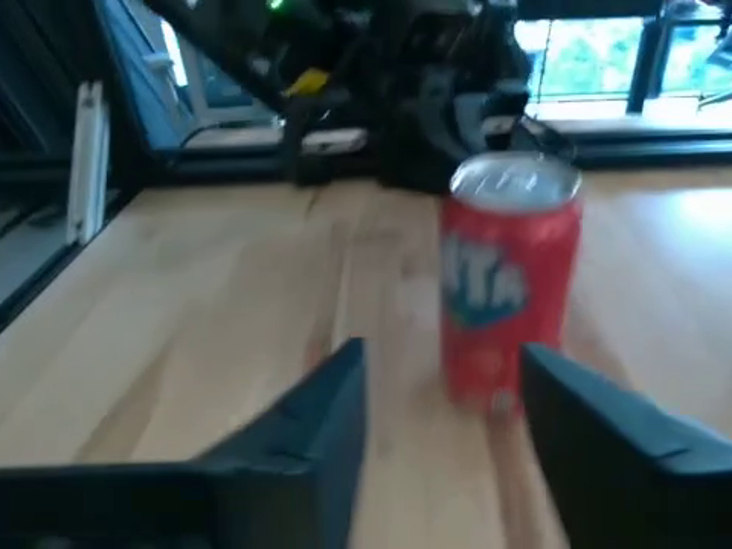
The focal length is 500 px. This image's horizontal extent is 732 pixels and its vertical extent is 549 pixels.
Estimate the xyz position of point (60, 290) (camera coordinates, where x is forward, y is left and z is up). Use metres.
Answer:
(0.392, 0.230, -0.012)

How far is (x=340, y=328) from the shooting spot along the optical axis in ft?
1.078

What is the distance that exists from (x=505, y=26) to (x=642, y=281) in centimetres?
20.8

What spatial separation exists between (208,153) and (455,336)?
42.3 cm

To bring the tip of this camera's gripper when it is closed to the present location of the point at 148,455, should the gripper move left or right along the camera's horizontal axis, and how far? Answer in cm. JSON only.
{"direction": "left", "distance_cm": 13.0}

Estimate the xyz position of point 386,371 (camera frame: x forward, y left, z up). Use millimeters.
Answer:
(293, -13, -57)

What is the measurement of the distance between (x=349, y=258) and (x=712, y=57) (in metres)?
3.593

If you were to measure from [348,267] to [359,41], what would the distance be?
161 mm

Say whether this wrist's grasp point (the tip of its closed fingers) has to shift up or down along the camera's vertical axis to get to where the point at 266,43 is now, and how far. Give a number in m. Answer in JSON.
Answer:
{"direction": "up", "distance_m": 0.162}

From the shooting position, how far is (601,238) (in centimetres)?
39.4

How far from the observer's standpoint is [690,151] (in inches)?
19.37

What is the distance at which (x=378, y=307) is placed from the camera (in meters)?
0.344

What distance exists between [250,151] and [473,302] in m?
0.414

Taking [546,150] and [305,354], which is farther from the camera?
[546,150]

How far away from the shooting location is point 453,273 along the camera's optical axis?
22.1 centimetres

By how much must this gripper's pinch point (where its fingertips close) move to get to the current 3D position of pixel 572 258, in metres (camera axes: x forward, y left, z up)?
(0.104, -0.071, 0.026)

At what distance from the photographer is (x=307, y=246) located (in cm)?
42.0

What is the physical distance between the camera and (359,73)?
31.4 centimetres

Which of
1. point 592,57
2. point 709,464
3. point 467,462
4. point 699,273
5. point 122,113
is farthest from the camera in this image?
point 592,57

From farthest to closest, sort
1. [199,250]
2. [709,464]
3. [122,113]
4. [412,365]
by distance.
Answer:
1. [122,113]
2. [199,250]
3. [412,365]
4. [709,464]

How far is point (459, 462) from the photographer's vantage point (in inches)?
9.33

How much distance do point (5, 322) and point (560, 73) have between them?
358.2cm

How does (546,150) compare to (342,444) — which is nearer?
(342,444)

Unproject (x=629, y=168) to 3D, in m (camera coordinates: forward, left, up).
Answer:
(0.502, -0.279, 0.113)

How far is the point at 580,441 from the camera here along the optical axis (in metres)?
0.072

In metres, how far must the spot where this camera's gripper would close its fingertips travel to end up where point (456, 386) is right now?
0.160

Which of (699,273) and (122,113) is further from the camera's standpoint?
(122,113)
